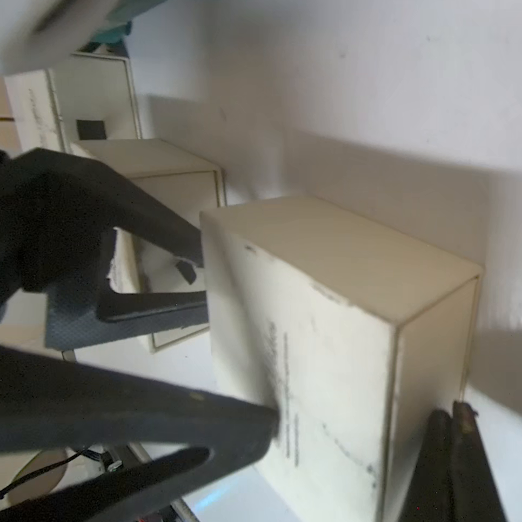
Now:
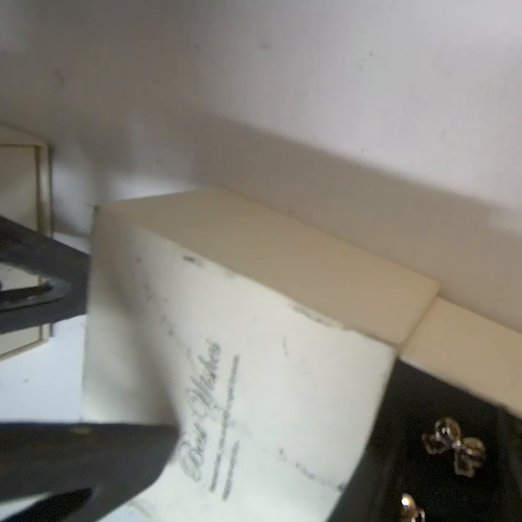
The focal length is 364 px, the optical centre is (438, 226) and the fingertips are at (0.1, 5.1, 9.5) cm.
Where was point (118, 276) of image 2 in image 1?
[230, 273]
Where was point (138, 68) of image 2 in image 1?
[264, 98]
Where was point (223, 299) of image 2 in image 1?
[270, 281]
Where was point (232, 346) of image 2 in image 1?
[282, 324]
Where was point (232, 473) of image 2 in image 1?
[297, 442]
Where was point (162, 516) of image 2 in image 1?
[264, 474]
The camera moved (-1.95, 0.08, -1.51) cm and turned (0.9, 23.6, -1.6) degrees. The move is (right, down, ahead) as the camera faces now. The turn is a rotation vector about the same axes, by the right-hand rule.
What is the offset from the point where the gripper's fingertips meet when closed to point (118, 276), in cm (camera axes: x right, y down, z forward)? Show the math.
Same point in image 1: (230, 273)
Lens distortion: small
Without the rotation = (230, 273) rotated by (-0.9, -23.6, 1.6) degrees = (-55, 290)
Disparity in x = -55 − 118 = -173 px
Pixels from centre = -55 − 438 = -493 px
Depth = (focal length × move right − pixels from centre × move ahead) ÷ disparity = (364 × (-1.95) − (-493) × (-1.51)) ÷ (-173) = (-709.8 − 744.43) ÷ (-173) = -1454.23 ÷ (-173) = 8.4 cm
Right of the camera = (x − centre x) × depth ÷ focal length = (118 − 438) × 8.4 ÷ 364 = -7.4 cm
Down from the camera = (y − centre y) × depth ÷ focal length = (276 − 226) × 8.4 ÷ 364 = 1.2 cm
From the fingertips = (right, down, depth) − fingertips = (-7.4, 1.2, 8.4) − (0.1, 5.1, 9.5) = (-7.5, -3.9, -1.1) cm
Between the fingers? no
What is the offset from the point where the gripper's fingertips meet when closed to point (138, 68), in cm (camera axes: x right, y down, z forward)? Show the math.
Same point in image 1: (264, 98)
Lens distortion: small
Without the rotation = (264, 98) rotated by (-0.9, -23.6, 1.6) degrees = (26, 49)
Disparity in x = 26 − 138 = -112 px
Pixels from centre = 26 − 438 = -412 px
Depth = (focal length × move right − pixels from centre × move ahead) ÷ disparity = (364 × (-1.95) − (-412) × (-1.51)) ÷ (-112) = (-709.8 − 622.12) ÷ (-112) = -1331.92 ÷ (-112) = 11.9 cm
Right of the camera ≈ -9.9 cm
Down from the camera ≈ -4.8 cm
From the fingertips = (right, down, depth) − fingertips = (-9.9, -4.8, 11.9) − (0.1, 5.1, 9.5) = (-10.0, -9.9, 2.4) cm
Between the fingers? no
